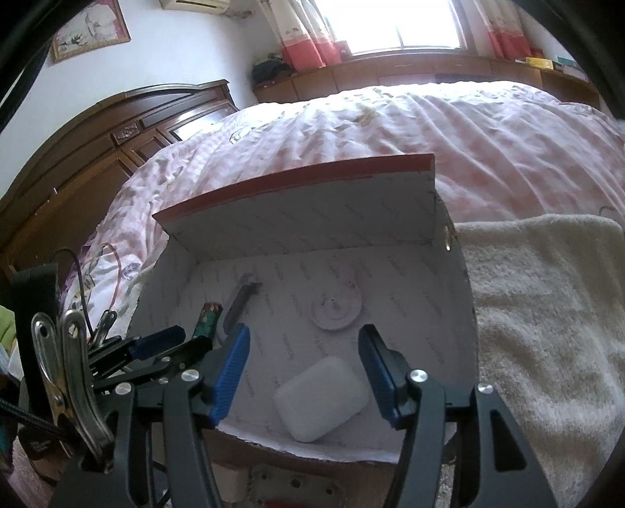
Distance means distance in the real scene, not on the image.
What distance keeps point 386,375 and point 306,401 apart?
7.3 cm

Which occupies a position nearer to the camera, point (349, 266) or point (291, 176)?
point (291, 176)

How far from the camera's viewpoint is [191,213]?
0.214 m

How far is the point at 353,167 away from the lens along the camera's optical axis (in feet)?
0.466

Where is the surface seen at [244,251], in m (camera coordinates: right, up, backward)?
(-0.061, 0.018, -0.252)

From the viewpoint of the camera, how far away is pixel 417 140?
269mm

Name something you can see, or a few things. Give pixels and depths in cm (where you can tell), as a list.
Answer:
- white case [322,399]: 12.8 cm
- cream towel [546,313]

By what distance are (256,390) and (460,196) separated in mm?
265

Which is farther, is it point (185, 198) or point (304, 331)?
point (185, 198)

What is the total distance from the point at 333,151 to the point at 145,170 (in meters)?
0.571

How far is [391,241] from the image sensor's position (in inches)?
7.58

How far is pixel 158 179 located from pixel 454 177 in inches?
27.28

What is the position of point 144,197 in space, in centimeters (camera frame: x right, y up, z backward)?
(-41.7, 18.7, -51.5)

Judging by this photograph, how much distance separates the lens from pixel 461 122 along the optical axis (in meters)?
0.252

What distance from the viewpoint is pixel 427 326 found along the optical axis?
0.146m

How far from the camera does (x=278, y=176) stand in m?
0.164

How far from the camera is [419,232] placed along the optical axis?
17.4cm
